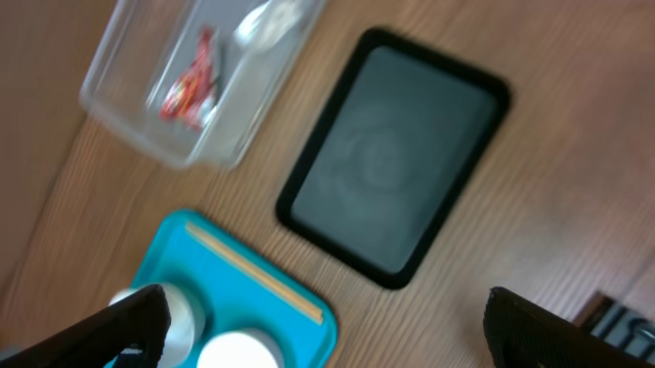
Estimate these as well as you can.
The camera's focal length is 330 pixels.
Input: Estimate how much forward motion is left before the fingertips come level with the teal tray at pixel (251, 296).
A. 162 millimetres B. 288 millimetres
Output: B. 288 millimetres
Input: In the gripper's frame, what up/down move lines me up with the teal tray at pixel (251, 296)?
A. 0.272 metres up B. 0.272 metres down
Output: B. 0.272 metres down
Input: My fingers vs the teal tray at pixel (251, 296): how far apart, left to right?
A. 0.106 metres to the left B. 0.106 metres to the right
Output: A. 0.106 metres to the left
